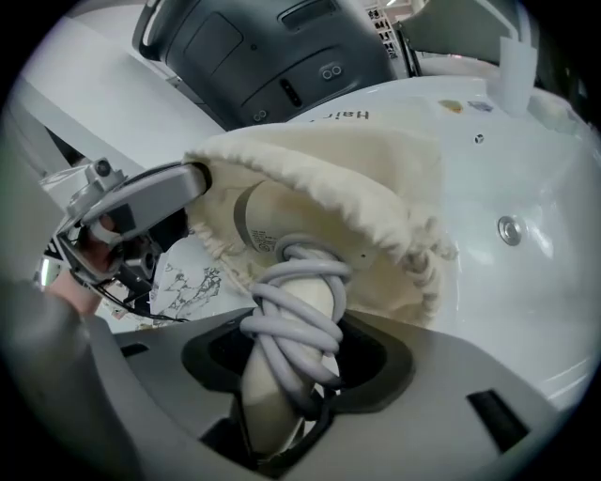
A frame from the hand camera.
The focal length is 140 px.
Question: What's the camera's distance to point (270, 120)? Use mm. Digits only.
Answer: 355

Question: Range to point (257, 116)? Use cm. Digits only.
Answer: 34.5

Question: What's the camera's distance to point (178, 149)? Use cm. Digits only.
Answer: 25.0

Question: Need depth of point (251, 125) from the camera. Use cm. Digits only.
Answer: 37.6

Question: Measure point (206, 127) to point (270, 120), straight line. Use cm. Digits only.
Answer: 19.3

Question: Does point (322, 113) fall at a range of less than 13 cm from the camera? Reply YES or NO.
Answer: NO

